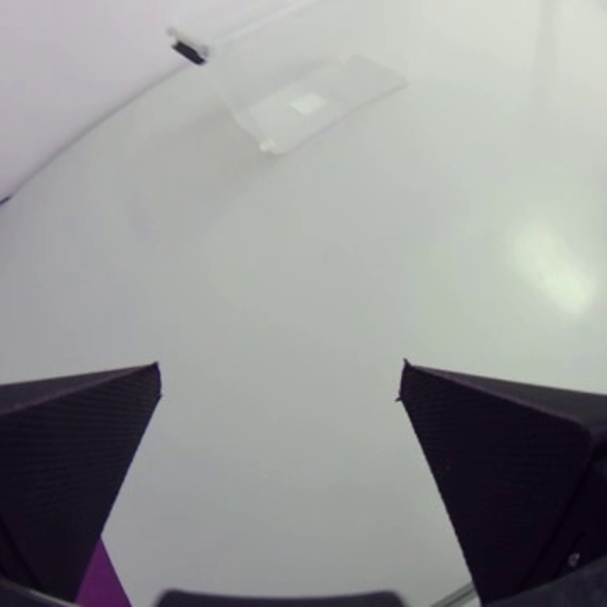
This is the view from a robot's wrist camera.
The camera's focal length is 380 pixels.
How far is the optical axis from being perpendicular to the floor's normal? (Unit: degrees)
61 deg

